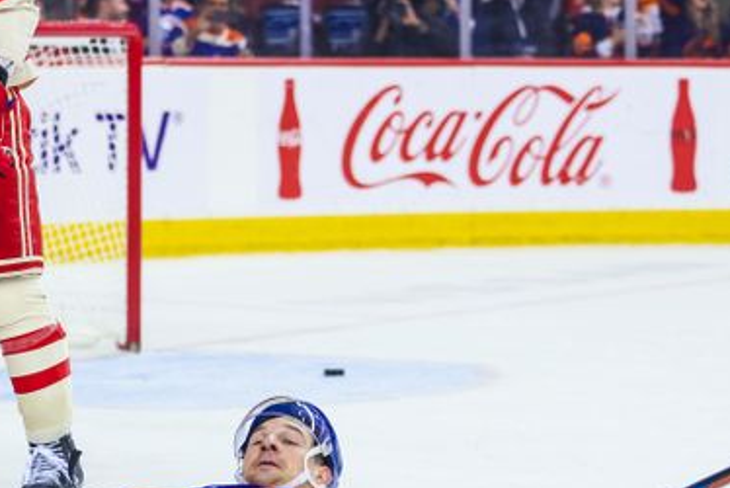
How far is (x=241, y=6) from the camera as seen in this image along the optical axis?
23.0m

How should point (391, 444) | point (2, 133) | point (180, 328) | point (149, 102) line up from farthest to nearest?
point (149, 102)
point (180, 328)
point (391, 444)
point (2, 133)

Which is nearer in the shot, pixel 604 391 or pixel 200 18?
pixel 604 391

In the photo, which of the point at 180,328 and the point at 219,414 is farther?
the point at 180,328

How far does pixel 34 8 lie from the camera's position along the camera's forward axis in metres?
9.14

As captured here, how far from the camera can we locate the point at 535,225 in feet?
78.1

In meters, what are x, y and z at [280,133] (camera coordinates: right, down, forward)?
(-0.39, -0.51, 22.82)

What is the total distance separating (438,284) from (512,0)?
179 inches

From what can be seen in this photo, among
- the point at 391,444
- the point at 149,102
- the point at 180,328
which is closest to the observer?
the point at 391,444

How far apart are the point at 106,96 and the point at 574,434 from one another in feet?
18.2

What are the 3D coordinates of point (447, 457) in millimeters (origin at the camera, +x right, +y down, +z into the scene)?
(181, 467, 10850)

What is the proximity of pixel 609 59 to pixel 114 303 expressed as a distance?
812cm

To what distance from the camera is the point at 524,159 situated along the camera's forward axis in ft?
77.9

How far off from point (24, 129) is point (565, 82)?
1425 cm

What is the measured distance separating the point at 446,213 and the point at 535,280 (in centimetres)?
340

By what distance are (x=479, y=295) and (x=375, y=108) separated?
454cm

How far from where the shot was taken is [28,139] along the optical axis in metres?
9.54

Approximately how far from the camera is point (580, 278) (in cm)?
2031

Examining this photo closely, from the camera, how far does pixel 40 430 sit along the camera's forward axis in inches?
372

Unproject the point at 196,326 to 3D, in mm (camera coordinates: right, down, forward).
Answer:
(-565, 278, 16633)

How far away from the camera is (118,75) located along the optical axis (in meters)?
17.3

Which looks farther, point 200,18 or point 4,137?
point 200,18

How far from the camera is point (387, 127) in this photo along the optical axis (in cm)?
2334
